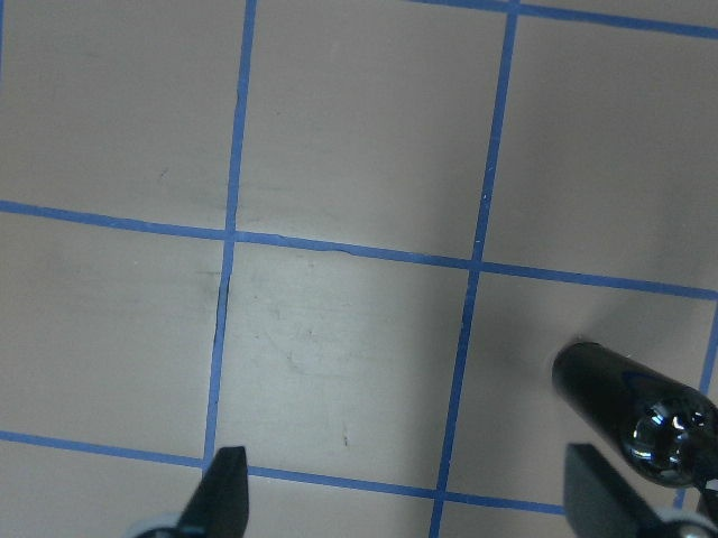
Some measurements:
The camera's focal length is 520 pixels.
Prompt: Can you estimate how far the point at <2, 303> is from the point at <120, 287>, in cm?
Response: approximately 12.3 cm

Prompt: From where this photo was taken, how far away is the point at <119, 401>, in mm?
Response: approximately 529 mm

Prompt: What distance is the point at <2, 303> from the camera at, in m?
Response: approximately 0.520 m

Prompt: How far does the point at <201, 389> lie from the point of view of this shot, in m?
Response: approximately 0.525 m

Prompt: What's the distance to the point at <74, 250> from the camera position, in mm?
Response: approximately 512 mm

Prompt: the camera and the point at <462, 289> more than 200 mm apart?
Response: yes

